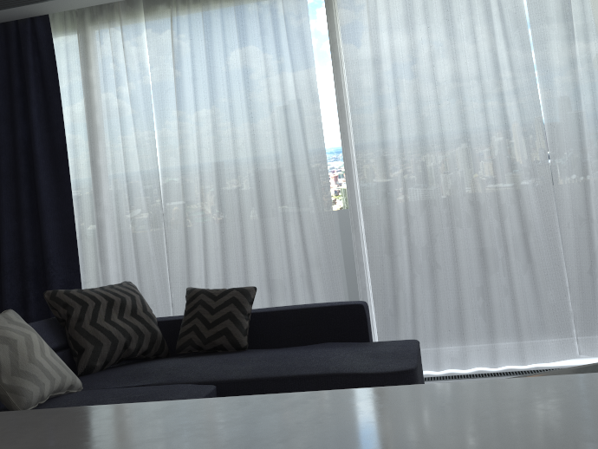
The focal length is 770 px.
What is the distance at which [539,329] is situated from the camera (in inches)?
178

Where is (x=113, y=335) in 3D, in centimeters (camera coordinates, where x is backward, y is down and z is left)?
(-392, 56, 95)

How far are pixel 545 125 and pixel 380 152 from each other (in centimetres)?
96

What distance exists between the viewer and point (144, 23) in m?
5.01

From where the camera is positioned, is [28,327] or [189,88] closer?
[28,327]

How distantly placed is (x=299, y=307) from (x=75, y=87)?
2246 millimetres

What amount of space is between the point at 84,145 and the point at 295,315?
200 cm

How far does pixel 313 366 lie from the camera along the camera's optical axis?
3409mm

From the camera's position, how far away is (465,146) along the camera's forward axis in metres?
4.55

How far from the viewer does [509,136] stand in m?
4.50

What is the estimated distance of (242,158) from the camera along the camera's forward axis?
4898 millimetres

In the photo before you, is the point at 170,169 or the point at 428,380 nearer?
the point at 428,380

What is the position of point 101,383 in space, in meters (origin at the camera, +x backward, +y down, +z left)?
(-3.54, 0.73, 0.91)

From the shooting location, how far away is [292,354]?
145 inches

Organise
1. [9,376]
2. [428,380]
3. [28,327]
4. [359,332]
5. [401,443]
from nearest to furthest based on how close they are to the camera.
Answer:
[401,443], [9,376], [28,327], [359,332], [428,380]

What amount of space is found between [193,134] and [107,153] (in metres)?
0.61

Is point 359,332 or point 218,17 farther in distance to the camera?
point 218,17

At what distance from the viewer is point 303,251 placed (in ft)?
15.7

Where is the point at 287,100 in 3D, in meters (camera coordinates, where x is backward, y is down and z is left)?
(-4.79, -0.78, 0.07)

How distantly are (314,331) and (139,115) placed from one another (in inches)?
75.9

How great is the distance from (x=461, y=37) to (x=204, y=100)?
1.67 metres

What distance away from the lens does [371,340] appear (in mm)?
4157

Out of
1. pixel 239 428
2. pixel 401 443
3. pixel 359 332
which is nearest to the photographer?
pixel 401 443
